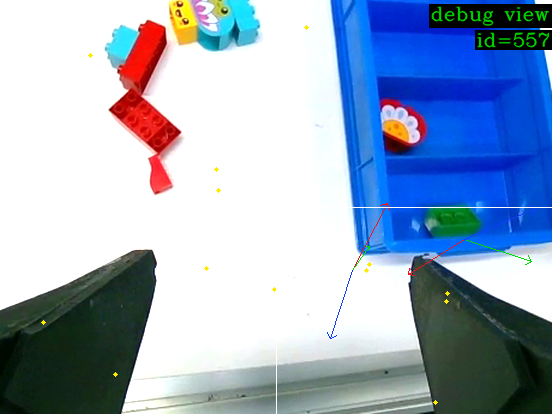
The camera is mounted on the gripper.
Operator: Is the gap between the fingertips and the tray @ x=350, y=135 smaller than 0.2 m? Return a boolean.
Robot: false
